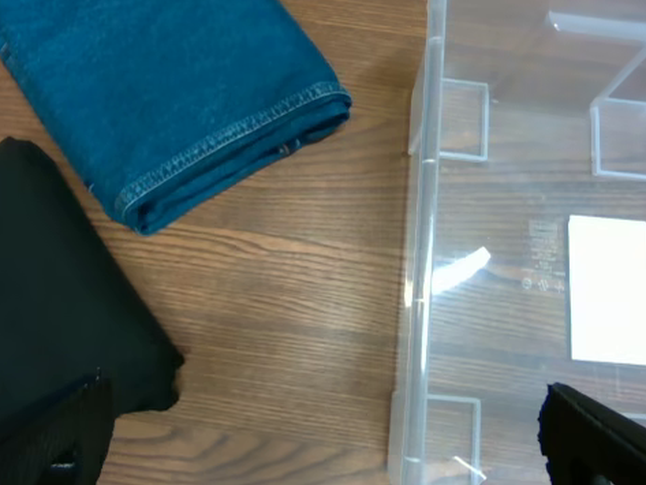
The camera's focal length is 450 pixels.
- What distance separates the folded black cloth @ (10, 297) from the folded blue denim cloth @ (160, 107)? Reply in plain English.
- ~174 mm
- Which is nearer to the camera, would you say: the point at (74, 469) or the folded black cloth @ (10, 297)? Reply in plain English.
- Going with the point at (74, 469).
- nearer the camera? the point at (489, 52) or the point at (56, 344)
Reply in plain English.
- The point at (56, 344) is closest.
